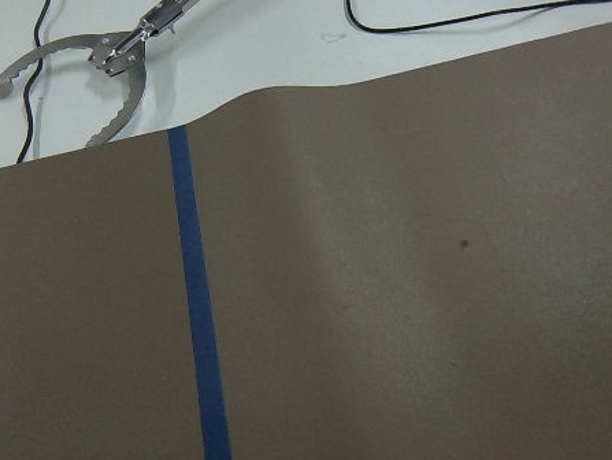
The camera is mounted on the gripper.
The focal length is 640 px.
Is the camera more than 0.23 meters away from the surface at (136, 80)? yes
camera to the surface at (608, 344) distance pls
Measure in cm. about 24.6 centimeters
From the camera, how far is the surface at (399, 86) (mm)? about 345 millimeters
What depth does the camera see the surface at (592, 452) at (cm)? about 22.4 centimeters
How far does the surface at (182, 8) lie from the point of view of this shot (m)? about 0.543 meters
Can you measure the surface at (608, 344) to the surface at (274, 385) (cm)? about 13.4 centimeters
